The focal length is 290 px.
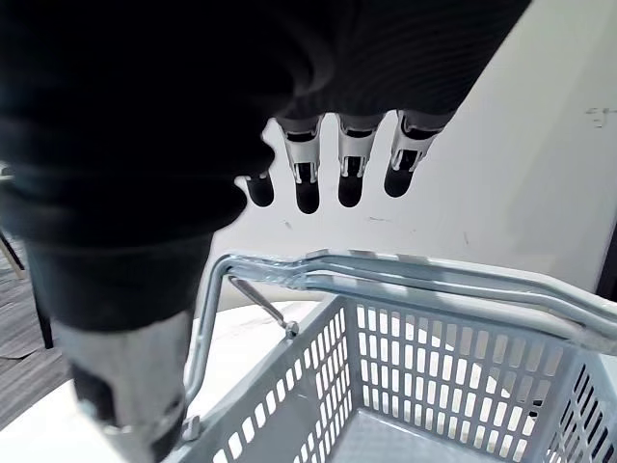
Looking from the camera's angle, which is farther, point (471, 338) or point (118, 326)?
point (471, 338)

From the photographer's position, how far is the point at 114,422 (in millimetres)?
79

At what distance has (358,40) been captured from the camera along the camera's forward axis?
6.0cm

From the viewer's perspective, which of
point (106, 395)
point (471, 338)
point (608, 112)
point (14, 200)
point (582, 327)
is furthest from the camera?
point (608, 112)

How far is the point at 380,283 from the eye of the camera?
17.8 cm

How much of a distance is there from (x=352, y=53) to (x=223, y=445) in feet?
0.76

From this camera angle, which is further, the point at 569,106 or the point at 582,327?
the point at 569,106

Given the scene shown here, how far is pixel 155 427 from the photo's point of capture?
0.08m

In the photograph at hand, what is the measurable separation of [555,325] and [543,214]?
44.2 cm

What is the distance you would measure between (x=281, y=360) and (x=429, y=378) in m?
0.18

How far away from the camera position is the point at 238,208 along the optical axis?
6.6 centimetres

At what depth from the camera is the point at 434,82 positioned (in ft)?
0.24

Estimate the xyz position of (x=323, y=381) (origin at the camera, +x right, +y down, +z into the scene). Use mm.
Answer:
(24, 149, 313)

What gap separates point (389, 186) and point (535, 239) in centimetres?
47.9

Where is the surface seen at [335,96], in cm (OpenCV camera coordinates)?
(0.9, -3.9, 7.7)

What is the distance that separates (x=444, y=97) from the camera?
8.0 centimetres

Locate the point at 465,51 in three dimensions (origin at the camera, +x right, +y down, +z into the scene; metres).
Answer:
(0.037, -0.043, 0.065)

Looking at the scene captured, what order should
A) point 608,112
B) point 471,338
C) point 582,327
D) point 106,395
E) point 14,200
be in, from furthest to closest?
1. point 608,112
2. point 471,338
3. point 582,327
4. point 106,395
5. point 14,200

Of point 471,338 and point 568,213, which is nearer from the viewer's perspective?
point 471,338

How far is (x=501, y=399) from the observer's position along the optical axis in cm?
28.5

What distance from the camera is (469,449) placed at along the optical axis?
12.64 inches

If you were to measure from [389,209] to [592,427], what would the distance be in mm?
411

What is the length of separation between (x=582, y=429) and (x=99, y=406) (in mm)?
298
